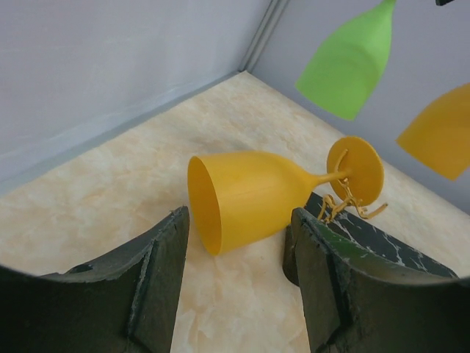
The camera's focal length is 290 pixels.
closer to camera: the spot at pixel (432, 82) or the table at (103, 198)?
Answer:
the table at (103, 198)
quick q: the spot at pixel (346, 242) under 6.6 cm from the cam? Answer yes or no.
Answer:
no
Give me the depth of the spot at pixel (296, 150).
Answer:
49.2 cm
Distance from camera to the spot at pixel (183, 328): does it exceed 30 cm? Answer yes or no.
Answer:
no
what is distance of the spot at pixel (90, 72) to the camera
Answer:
26.6 cm
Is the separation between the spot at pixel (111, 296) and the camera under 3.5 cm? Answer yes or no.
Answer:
no
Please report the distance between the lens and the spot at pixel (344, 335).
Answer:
7.3 cm
